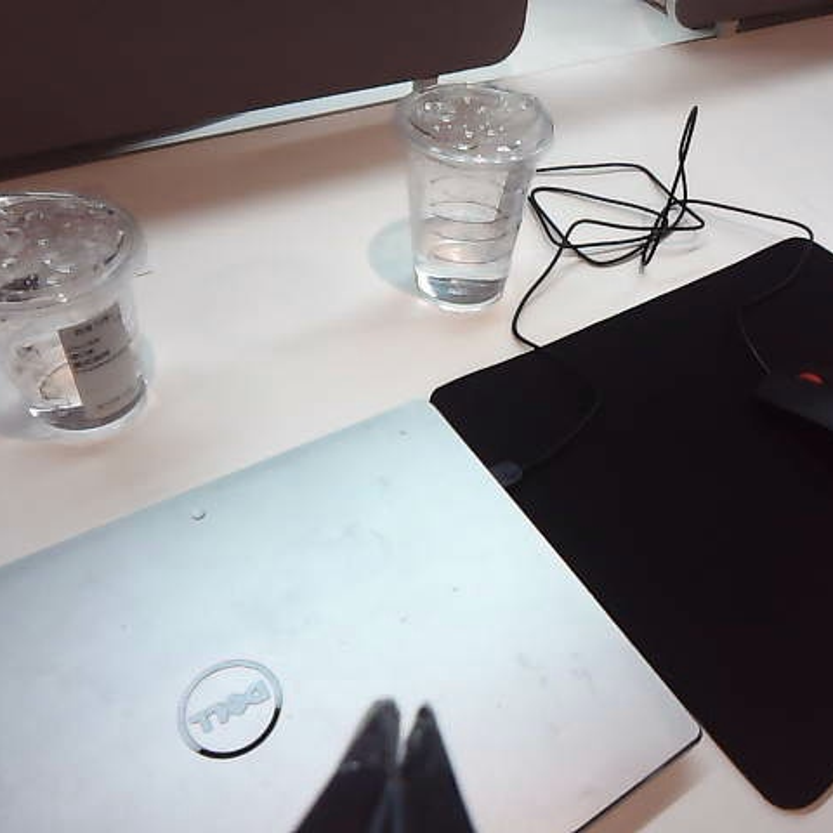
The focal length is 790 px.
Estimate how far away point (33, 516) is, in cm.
40.0
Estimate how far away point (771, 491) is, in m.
0.449
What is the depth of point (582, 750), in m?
0.327
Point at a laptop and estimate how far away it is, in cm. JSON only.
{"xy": [176, 669], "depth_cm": 33.3}
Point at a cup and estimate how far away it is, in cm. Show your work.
Pixel: (476, 137)
Opposite edges: (469, 85), (496, 300)
Apparent size = √((496 − 469)² + (300 − 85)²) = 217 px
Physical size ≈ 13.7 cm
Distance from the camera = focal length × physical size ÷ apparent size = 790 × 13.7 ÷ 217 = 49.9 cm
